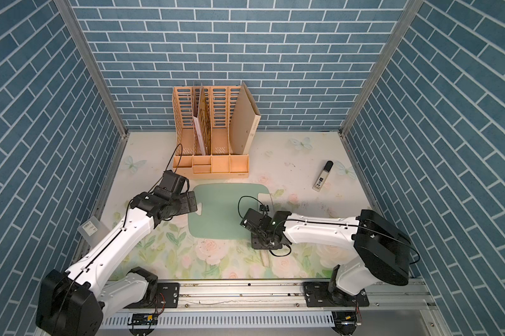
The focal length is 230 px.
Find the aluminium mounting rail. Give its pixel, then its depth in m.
(274, 307), 0.742 m
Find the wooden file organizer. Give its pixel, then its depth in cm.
(202, 127), 92.4 cm
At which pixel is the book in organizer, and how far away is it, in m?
(201, 123), 0.911 m
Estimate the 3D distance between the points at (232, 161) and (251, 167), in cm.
10.9
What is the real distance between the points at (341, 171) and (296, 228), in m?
0.635
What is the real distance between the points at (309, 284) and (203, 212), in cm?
44.8
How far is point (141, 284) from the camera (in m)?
0.616
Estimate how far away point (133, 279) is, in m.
0.609
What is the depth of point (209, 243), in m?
0.862
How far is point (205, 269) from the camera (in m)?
0.806
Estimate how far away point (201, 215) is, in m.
0.934
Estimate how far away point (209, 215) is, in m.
0.931
